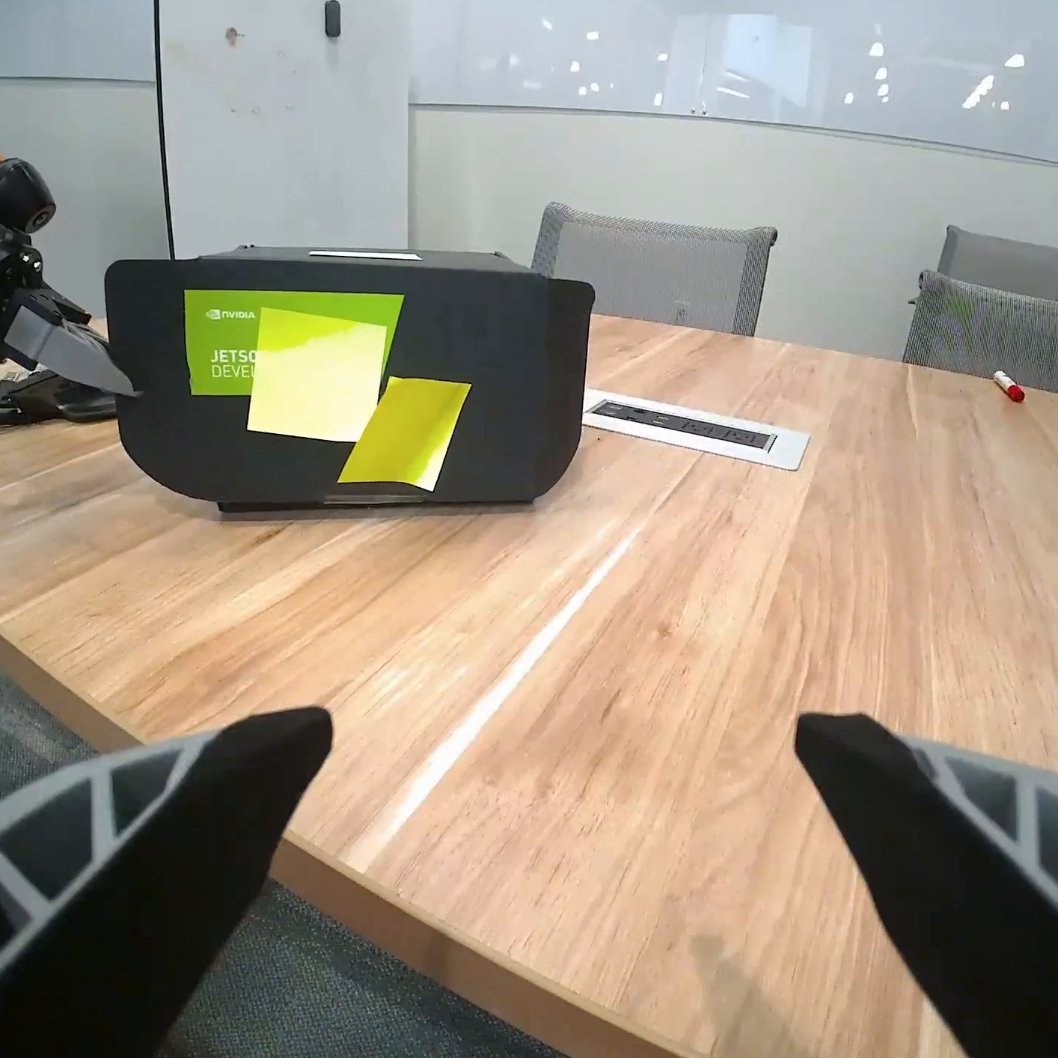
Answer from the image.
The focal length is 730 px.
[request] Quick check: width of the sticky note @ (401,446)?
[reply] approx. 53mm
